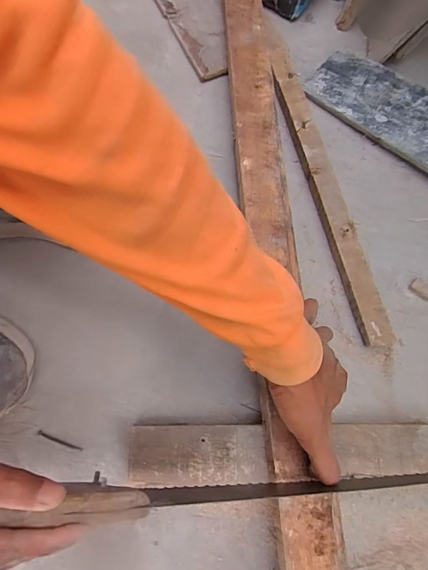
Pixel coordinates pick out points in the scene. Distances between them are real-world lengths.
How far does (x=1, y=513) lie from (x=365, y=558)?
1.086ft

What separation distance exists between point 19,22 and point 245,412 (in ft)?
1.212

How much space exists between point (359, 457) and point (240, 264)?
253 mm

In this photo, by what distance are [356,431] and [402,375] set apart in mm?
100

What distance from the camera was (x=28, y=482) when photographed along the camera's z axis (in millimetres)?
229

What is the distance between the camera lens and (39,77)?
0.139m

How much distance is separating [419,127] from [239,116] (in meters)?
0.240

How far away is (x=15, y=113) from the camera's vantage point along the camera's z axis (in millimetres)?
142

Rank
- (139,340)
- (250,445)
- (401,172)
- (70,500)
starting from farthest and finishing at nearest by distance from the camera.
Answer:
1. (401,172)
2. (139,340)
3. (250,445)
4. (70,500)

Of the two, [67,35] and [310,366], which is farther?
[310,366]

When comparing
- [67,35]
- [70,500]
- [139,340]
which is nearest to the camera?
[67,35]

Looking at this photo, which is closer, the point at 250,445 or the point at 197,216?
the point at 197,216

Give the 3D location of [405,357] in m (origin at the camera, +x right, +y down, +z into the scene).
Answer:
(0.217, 0.083, 0.413)

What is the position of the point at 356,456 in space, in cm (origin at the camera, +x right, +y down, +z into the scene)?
(13.5, 16.3, 34.5)

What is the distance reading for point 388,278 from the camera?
1.449ft

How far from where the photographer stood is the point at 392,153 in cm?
49.1

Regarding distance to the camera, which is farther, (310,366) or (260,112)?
(260,112)

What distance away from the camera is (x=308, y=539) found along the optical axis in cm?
29.3

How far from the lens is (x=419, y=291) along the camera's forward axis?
16.91 inches

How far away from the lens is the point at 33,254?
45.6 cm

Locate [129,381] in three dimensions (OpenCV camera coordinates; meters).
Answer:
(-0.094, 0.108, 0.407)

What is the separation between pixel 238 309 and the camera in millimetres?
218

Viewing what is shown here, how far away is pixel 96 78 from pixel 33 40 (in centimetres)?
2.4
